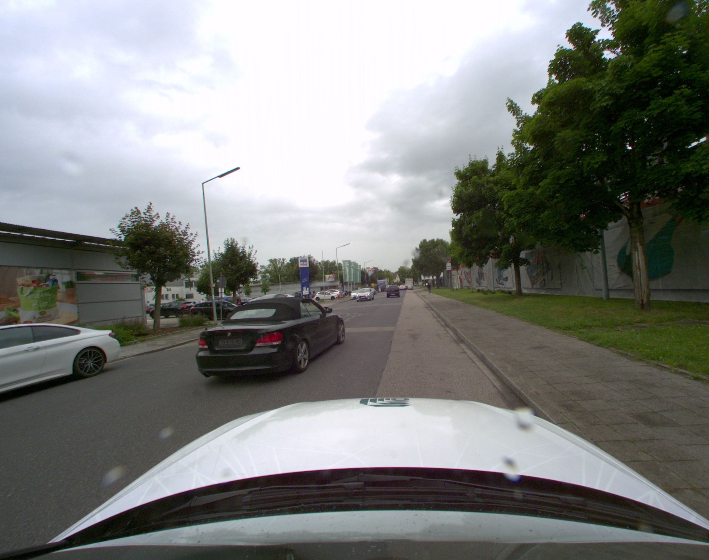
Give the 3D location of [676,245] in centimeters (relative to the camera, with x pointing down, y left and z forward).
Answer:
(-113, -1056, 904)

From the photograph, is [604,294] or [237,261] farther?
[237,261]

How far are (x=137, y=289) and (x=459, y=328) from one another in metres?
19.7

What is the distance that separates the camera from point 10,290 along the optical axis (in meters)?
14.0

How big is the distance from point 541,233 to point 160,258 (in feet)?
58.9

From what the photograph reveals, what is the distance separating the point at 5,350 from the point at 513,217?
41.3 feet

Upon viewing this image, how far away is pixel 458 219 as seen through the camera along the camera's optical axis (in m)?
18.2

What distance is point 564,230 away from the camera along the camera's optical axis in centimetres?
938

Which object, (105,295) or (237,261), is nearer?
(105,295)

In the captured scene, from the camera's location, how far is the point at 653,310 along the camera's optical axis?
302 inches

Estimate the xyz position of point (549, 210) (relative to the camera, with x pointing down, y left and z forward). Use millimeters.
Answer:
(-2717, -7792, 11425)

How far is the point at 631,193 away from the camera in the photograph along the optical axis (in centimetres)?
790

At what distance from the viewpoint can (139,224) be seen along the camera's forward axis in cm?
1604

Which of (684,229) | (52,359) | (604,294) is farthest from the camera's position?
(604,294)

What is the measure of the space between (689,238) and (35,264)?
1003 inches

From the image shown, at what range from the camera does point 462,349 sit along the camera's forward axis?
697cm

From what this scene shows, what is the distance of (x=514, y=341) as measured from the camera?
6.54m

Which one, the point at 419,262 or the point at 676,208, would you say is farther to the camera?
the point at 419,262

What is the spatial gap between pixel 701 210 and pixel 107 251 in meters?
24.8

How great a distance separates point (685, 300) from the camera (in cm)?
883

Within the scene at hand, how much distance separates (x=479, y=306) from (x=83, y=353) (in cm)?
1453

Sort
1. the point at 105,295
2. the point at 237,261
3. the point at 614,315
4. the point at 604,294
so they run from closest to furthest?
the point at 614,315
the point at 604,294
the point at 105,295
the point at 237,261

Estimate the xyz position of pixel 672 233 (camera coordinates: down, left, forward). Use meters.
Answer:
(-1.52, -10.56, 9.17)
